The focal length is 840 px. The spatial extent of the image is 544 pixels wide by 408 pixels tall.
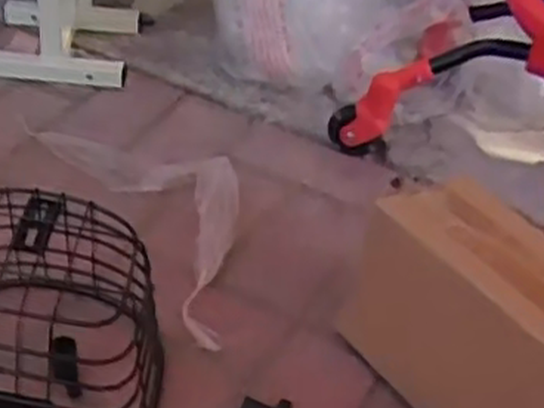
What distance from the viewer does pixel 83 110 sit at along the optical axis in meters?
1.064

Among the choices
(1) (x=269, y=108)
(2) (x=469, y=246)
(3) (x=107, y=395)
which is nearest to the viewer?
(3) (x=107, y=395)

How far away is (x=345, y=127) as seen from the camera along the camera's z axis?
1037 millimetres

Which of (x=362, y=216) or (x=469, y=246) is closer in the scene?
(x=469, y=246)

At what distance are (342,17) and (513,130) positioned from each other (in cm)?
25.8

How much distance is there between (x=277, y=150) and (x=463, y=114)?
229 mm

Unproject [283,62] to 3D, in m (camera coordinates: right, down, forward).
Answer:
(0.010, -0.170, 1.076)

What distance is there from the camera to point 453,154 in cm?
106.8

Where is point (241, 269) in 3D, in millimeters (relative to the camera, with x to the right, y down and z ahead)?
(-32, 69, 895)

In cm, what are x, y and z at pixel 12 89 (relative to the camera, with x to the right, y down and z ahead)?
(-32.7, -14.7, 105.7)

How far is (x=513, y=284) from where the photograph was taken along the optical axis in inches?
26.92

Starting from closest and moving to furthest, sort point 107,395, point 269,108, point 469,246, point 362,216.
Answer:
point 107,395 < point 469,246 < point 362,216 < point 269,108

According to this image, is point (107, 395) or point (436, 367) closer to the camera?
point (107, 395)

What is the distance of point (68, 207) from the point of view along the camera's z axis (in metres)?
0.724

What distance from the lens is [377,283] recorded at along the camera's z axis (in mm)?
839

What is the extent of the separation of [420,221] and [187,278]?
0.256 meters

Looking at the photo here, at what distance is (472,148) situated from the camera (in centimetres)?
108.1

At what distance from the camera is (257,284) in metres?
0.889

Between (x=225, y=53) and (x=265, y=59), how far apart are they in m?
0.088

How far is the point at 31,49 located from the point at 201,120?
0.269 metres

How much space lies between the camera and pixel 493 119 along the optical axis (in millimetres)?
1105

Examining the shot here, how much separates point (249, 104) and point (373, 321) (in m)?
0.404

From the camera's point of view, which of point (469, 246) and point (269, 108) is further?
point (269, 108)
